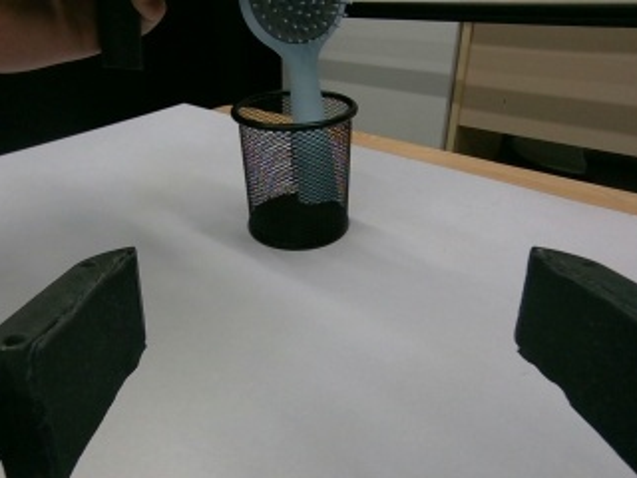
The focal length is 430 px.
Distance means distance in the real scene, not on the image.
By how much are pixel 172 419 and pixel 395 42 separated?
1.520 m

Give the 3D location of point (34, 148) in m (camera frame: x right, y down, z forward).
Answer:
(-0.361, -0.115, 0.525)

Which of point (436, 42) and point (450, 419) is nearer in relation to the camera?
point (450, 419)

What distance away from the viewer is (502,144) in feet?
6.388

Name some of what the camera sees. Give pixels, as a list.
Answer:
- mesh cup [299, 184]

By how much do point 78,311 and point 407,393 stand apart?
184 millimetres

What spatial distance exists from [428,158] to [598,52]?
99.9cm

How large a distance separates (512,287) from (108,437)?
0.251 meters

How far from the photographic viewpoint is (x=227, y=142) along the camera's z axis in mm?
534

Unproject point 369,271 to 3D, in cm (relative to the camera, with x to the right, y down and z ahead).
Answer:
(3.5, 2.3, 30.6)

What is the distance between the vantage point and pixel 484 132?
174.5 centimetres

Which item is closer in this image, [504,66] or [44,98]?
[44,98]

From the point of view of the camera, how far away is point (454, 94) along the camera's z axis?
1.469 metres

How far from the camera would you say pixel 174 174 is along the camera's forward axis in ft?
1.486

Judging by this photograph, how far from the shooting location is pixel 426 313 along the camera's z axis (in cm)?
26.9

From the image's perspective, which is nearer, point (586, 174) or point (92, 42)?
point (92, 42)

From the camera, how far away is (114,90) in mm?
1110

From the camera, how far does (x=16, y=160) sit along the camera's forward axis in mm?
495
